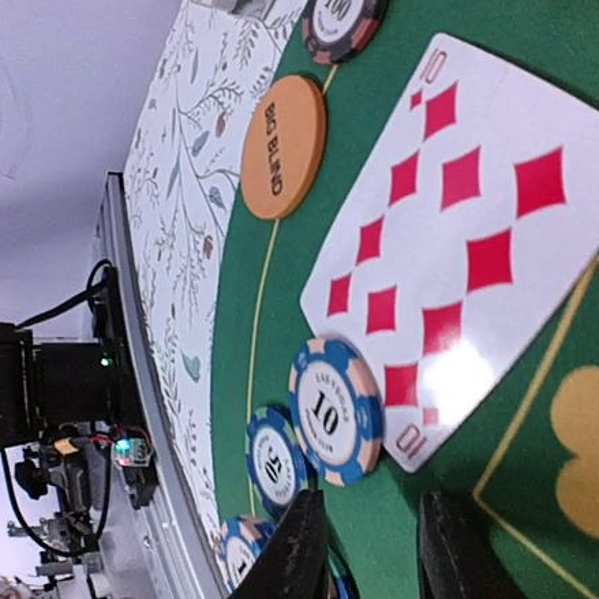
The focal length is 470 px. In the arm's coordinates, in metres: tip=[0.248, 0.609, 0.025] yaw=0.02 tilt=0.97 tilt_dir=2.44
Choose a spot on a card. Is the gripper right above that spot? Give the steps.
Card: at (495, 182)
Where the gripper would land: (406, 495)
Error right in the image ≈ 0.029 m
Error up in the image ≈ 0.067 m
Image right, in the arm's axes = (cos(yaw), sin(yaw)) = (cos(0.02), sin(0.02)) = (1.000, 0.020)
Image up, in the arm's axes = (-sin(yaw), cos(yaw)) = (-0.020, 1.000)
Move = error right × image right + error up × image up = 0.029 × (1.000, 0.020) + 0.067 × (-0.020, 1.000) = (0.028, 0.068) m
New position = tip + move = (0.248, 0.609) + (0.028, 0.068) = (0.276, 0.677) m
Distance to move = √(0.028² + 0.068²) = 0.074 m
Lined up (within 0.02 m)? 0.074 ≥ 0.02, so no
